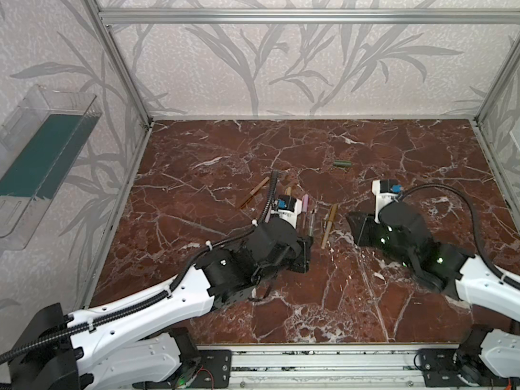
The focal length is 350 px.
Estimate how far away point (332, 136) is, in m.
1.191
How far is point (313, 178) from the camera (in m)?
1.081
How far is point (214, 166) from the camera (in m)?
1.113
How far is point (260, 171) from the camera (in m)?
1.098
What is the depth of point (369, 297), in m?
0.857
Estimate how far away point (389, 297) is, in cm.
85.7
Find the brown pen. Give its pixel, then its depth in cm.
(264, 181), 107.1 cm
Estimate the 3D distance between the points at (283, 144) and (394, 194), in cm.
52.0
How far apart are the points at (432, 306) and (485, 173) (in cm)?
46.8
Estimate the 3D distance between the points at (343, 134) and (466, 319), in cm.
63.5
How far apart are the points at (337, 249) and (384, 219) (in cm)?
34.8
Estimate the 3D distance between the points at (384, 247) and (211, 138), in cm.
72.4
